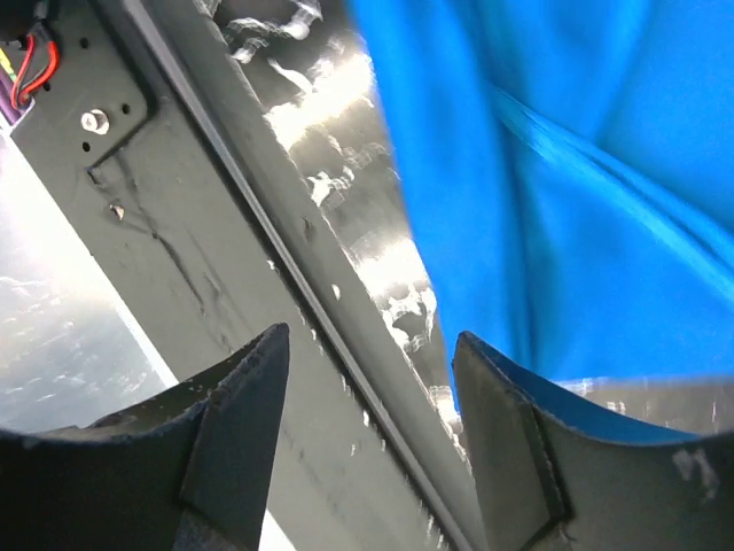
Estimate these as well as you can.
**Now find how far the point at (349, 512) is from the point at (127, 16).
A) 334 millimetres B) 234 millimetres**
A) 334 millimetres

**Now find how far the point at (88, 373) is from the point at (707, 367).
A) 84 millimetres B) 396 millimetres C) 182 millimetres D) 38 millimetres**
B) 396 millimetres

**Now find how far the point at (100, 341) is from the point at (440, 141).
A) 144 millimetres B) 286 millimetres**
B) 286 millimetres

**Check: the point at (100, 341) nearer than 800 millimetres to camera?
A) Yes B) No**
A) Yes

